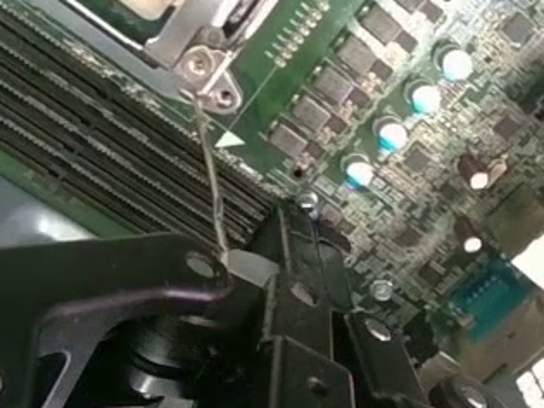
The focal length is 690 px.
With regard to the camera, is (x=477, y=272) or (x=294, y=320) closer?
(x=294, y=320)

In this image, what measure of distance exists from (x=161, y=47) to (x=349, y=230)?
0.270 ft

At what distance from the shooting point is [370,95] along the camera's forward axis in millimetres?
207

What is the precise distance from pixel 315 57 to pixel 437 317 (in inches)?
3.96

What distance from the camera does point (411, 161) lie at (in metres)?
0.216

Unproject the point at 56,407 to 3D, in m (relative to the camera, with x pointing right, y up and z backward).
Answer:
(-0.030, -0.028, -0.090)

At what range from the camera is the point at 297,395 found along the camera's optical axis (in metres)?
0.085

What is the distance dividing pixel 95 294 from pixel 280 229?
6.3 cm

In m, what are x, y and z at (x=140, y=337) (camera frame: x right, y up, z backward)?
(-0.020, -0.021, -0.103)

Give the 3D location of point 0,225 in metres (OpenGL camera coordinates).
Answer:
(-0.082, -0.007, -0.204)

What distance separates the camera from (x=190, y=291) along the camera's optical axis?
10.2 centimetres

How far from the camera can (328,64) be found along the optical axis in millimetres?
201

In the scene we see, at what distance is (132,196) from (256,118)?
47mm

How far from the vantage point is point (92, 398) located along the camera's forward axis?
0.100 meters

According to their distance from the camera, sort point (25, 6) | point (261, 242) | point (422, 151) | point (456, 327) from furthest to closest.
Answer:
point (456, 327)
point (422, 151)
point (25, 6)
point (261, 242)

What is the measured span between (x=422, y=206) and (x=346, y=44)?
0.195ft

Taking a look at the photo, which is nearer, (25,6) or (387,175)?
(25,6)

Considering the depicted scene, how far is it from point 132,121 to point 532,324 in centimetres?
13.8

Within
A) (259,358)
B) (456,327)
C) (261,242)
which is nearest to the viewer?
(259,358)

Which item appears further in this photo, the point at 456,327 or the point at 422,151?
the point at 456,327

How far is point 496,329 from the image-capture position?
8.88 inches

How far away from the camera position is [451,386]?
11.5 centimetres

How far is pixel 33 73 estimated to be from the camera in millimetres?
201
